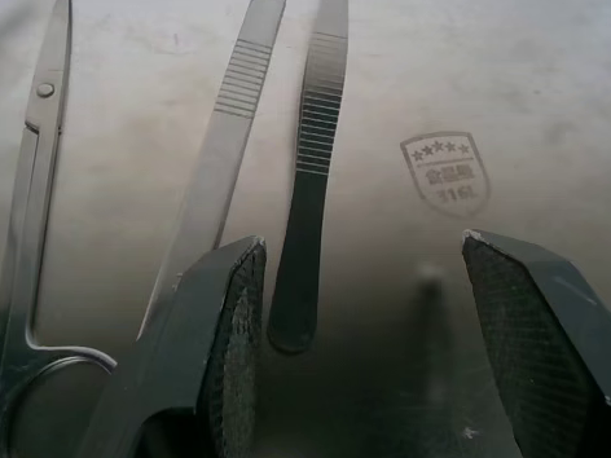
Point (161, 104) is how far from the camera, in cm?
Roughly 12.7 cm.
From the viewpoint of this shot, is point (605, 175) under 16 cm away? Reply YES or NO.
YES.
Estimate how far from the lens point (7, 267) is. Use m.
Roughly 0.104 m.
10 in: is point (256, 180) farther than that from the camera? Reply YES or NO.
NO.
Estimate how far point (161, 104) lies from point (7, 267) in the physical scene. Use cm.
Roughly 5.2 cm.
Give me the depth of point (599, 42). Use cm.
Roughly 14.9 cm.
